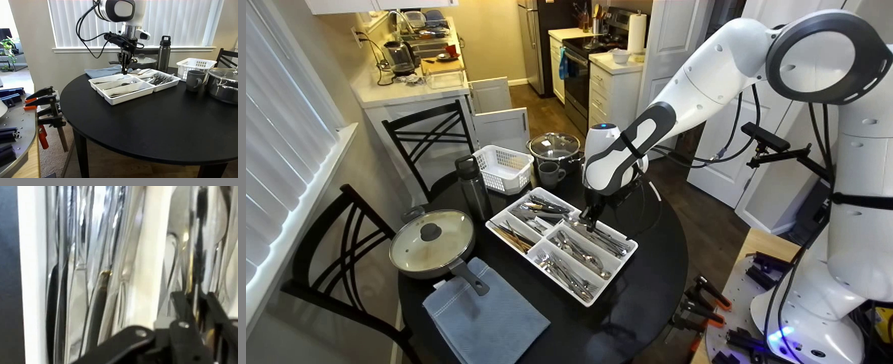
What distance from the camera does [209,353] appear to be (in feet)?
0.32

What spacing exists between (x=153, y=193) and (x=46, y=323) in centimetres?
13.9

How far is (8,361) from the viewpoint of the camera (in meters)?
0.29

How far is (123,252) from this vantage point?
0.26 meters

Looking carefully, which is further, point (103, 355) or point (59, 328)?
point (59, 328)

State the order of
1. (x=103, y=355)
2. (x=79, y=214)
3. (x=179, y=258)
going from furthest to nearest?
(x=179, y=258) → (x=79, y=214) → (x=103, y=355)

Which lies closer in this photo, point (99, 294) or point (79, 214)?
point (79, 214)

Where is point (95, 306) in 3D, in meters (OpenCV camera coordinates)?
(-0.020, 0.028, 0.271)

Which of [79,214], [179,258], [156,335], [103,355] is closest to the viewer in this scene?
[103,355]

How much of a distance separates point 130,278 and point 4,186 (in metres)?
0.12

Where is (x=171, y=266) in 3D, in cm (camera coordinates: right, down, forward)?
(4.7, -0.8, 26.9)

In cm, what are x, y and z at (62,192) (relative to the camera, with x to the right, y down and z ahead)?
(-4.1, -6.1, 23.3)

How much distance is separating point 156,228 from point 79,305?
3.70 inches

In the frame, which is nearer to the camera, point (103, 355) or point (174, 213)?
point (103, 355)

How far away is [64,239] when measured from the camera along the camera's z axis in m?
0.24

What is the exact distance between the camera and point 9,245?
10.21 inches

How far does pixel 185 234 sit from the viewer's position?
0.26m

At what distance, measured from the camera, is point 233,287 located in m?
0.28

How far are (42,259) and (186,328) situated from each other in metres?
0.15

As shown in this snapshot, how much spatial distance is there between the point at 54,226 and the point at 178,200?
0.10 m

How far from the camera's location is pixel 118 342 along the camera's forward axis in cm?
11.3

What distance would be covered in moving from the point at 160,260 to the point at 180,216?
47mm

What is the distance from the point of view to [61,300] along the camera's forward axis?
0.26 metres
